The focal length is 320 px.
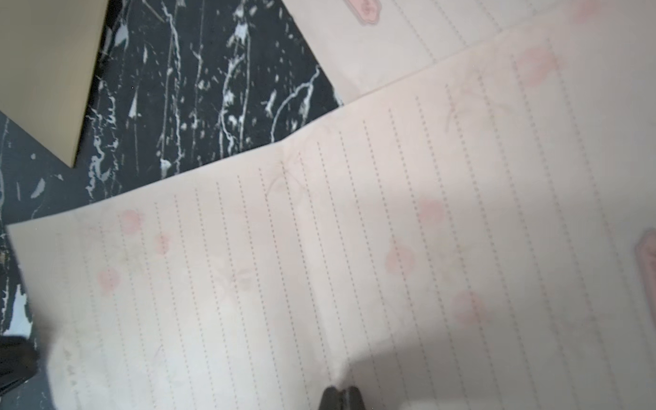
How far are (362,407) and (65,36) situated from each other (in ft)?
0.65

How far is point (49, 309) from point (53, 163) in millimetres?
65

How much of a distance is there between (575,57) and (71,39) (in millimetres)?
202

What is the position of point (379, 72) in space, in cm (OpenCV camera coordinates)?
(1.5, -3.5, 9.1)

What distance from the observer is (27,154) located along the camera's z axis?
0.17 m

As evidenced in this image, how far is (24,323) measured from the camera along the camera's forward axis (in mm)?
167

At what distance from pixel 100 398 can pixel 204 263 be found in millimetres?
73

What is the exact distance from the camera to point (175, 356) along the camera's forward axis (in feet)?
0.37

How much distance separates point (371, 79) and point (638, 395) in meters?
0.10

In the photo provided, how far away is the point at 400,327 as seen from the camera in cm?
8.5

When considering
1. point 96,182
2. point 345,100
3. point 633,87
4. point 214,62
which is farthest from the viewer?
point 96,182

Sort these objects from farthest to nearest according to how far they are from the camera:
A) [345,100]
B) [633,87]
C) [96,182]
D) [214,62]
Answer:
1. [96,182]
2. [214,62]
3. [345,100]
4. [633,87]

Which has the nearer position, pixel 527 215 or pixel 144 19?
pixel 527 215

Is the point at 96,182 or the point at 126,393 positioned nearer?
the point at 126,393

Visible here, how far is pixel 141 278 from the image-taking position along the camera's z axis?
12.4cm

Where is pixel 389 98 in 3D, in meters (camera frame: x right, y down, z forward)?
(0.017, -0.028, 0.089)

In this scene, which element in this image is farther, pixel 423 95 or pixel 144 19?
pixel 144 19

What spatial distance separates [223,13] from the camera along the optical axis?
0.397ft

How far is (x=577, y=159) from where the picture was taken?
70 millimetres

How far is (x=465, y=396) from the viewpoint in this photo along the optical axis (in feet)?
0.25

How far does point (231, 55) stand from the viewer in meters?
0.12

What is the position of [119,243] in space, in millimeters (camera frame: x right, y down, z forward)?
(-83, 15, 132)

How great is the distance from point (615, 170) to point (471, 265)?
0.119ft
